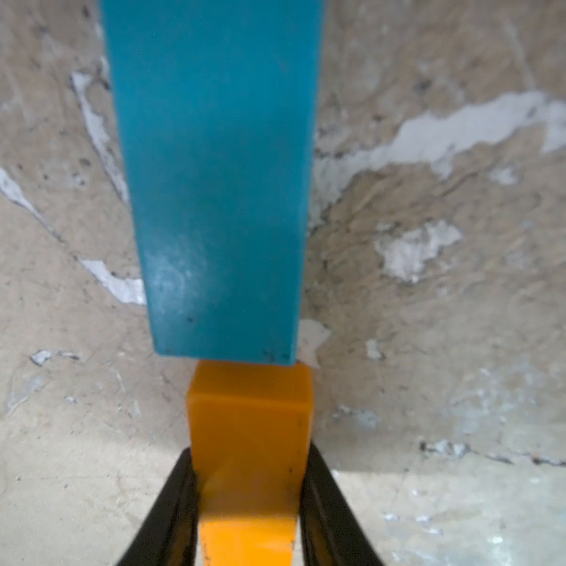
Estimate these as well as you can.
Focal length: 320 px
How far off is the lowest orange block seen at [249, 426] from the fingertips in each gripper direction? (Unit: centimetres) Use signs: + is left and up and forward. [+0.0, +2.7, -1.1]
